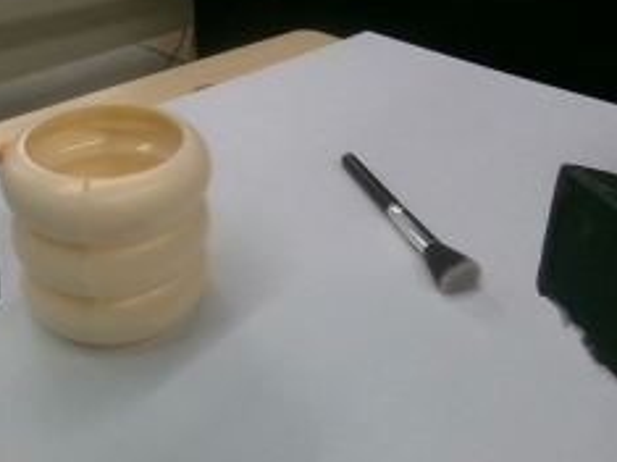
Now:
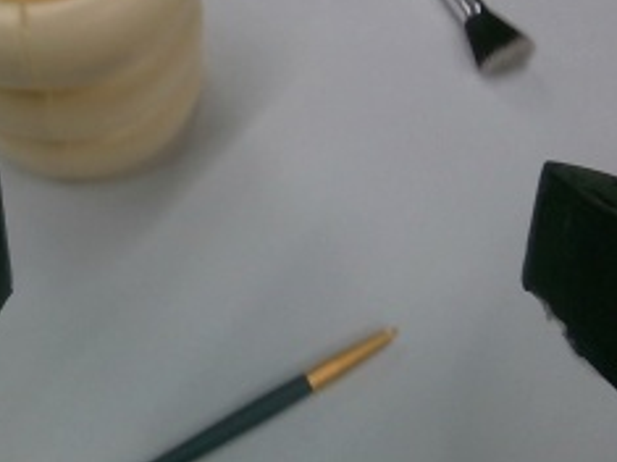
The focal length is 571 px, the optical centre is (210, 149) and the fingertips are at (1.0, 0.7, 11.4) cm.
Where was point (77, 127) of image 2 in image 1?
[107, 284]
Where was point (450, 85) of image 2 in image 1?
[413, 299]
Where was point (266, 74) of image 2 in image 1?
[260, 285]
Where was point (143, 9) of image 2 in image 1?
[164, 190]
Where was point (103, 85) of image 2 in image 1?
[130, 247]
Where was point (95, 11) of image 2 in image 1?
[133, 188]
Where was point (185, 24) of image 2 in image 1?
[193, 214]
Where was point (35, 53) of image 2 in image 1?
[89, 212]
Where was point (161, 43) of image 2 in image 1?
[174, 219]
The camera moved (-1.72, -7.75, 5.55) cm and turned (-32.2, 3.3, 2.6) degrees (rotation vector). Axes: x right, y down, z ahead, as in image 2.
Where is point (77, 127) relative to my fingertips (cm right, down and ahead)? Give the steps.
In image 1: (107, 284)
Lens distortion: small
With the camera's turn undone = (107, 284) rotated by (32.2, -3.3, -2.6) degrees = (67, -41)
Shift in y = -41 − 127 = -168 px
Pixels from centre = -41 − 149 = -190 px
Depth = (focal length × move down − pixels from centre × move ahead) / shift = (571 × (-7.75) − (-190) × 5.55) / (-168) = (-4425.25 − (-1054.5)) / (-168) = -3370.75 / (-168) = 20.1 cm
Right of the camera = (x − centre x) × depth / focal length = (77 − 210) × 20.1 / 571 = -4.7 cm
Down from the camera = (y − centre y) × depth / focal length = (127 − 149) × 20.1 / 571 = -0.8 cm
Offset = (right, down, depth) − fingertips = (-4.7, -0.8, 20.1) − (1.0, 0.7, 11.4) = (-5.7, -1.5, 8.7) cm
Between the fingers? no
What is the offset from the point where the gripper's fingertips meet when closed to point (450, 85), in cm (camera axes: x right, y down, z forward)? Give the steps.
In image 1: (413, 299)
Lens distortion: small
With the camera's turn undone = (413, 299) rotated by (32.2, -3.3, -2.6) degrees = (378, -39)
Shift in y = -39 − 85 = -124 px
Pixels from centre = -39 − 149 = -188 px
Depth = (focal length × move down − pixels from centre × move ahead) / shift = (571 × (-7.75) − (-188) × 5.55) / (-124) = (-4425.25 − (-1043.4)) / (-124) = -3381.85 / (-124) = 27.3 cm
Right of the camera = (x − centre x) × depth / focal length = (450 − 210) × 27.3 / 571 = 11.5 cm
Down from the camera = (y − centre y) × depth / focal length = (85 − 149) × 27.3 / 571 = -3.1 cm
Offset = (right, down, depth) − fingertips = (11.5, -3.1, 27.3) − (1.0, 0.7, 11.4) = (10.5, -3.8, 15.9) cm
Between the fingers? no
